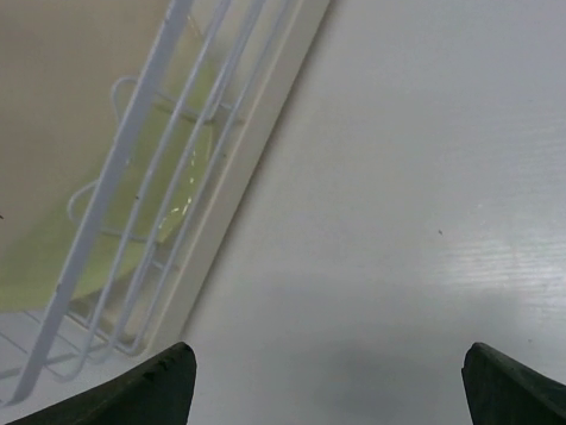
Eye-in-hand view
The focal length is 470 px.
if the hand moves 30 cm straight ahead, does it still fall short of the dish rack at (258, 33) no
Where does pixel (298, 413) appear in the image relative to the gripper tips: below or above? below
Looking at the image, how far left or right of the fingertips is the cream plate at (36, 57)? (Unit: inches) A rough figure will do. left by 5 in
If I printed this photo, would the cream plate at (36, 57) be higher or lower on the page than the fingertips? higher
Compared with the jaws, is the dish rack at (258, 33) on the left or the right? left
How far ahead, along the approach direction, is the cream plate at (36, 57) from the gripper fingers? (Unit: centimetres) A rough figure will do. 14 cm
